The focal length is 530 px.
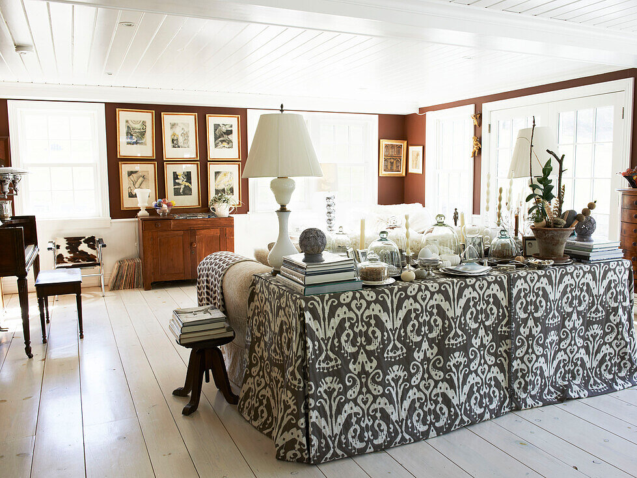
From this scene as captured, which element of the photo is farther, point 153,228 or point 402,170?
point 402,170

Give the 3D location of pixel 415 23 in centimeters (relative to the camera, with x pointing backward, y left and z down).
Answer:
(-338, -63, -139)

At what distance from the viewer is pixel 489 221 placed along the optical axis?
22.8 ft

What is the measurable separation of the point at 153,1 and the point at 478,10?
2.10 metres

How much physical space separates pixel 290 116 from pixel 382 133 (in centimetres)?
589

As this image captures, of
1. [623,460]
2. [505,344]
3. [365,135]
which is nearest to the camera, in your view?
[623,460]

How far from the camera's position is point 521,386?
10.1ft

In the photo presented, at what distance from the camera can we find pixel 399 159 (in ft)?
28.8

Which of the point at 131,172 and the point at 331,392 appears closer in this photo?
the point at 331,392

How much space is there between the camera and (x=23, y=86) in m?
6.38

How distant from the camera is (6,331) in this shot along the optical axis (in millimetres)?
5034

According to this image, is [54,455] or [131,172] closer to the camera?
[54,455]

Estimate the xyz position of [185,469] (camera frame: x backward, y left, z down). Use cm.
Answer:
(-258, 65, 112)

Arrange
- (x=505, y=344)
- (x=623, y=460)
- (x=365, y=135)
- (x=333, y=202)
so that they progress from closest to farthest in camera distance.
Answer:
1. (x=623, y=460)
2. (x=505, y=344)
3. (x=333, y=202)
4. (x=365, y=135)

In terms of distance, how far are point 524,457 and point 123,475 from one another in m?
1.95

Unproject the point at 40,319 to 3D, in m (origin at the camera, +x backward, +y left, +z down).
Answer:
(-4.94, 2.57, 0.75)

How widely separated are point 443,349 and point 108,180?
5682mm

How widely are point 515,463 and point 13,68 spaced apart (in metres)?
5.72

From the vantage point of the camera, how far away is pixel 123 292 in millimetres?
6757

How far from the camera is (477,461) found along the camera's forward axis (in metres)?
2.56

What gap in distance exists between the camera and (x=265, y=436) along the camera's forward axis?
114 inches

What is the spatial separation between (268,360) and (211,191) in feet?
16.8

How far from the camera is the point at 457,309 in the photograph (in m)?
2.88
